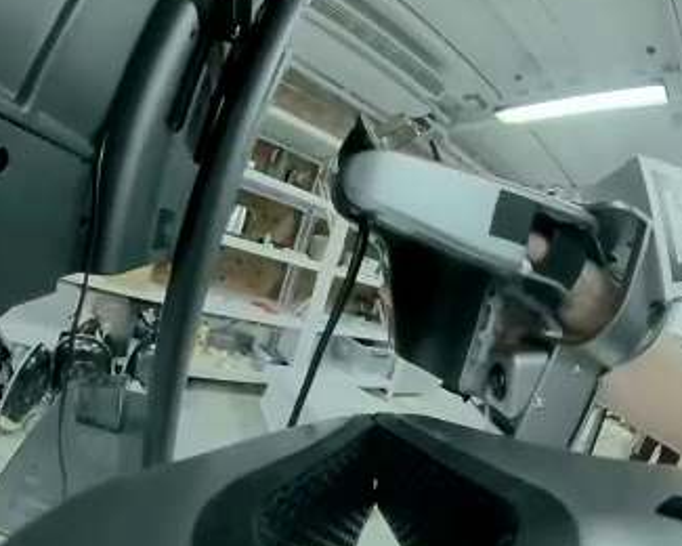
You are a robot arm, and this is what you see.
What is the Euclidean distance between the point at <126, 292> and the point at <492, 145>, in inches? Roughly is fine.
About 148 inches

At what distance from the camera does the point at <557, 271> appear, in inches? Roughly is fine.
About 4 inches

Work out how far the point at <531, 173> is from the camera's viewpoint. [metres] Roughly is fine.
About 3.58 metres

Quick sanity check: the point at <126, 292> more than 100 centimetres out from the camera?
Yes

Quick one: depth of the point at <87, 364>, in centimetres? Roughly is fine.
About 132 centimetres

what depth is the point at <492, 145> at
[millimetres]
About 3299 millimetres

